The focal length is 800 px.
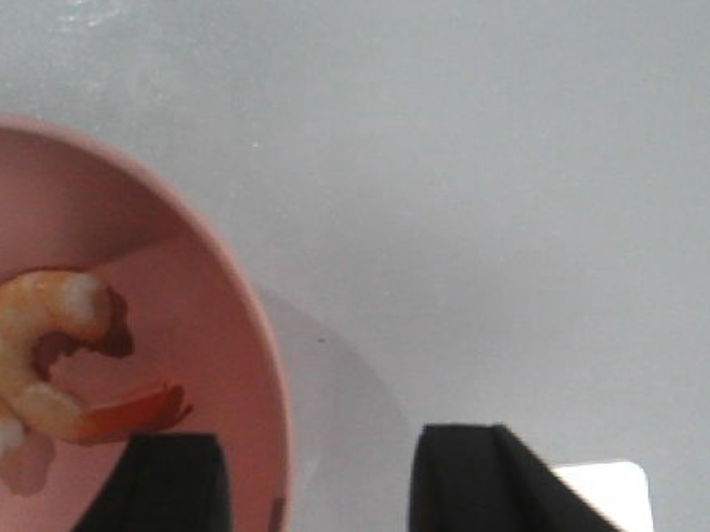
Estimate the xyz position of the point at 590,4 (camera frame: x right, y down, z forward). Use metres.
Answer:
(0.061, -0.069, 0.217)

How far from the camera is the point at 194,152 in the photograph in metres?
0.216

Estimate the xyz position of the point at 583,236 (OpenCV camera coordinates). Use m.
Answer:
(0.059, -0.008, 0.214)

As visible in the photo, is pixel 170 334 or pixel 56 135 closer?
pixel 56 135

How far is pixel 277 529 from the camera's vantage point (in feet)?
0.495

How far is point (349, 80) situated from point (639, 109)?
0.248 feet

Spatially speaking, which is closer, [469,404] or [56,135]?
[56,135]

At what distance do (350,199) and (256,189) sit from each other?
2.6 cm

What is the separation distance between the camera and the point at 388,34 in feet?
0.713

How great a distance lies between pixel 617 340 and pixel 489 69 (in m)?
0.078

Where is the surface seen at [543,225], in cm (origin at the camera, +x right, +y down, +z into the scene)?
(4.9, -1.1, 21.4)

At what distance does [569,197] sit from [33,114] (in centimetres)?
14.7

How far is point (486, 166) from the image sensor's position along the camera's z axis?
0.215 m

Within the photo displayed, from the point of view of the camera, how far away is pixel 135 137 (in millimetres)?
216

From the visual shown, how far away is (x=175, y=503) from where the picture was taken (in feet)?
0.301

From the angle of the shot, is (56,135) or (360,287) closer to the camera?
(56,135)

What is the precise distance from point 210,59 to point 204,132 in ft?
0.066

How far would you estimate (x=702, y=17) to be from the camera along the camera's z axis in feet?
0.708

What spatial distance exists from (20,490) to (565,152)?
16.7cm

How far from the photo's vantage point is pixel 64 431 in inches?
7.88

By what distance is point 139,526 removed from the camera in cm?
8.8
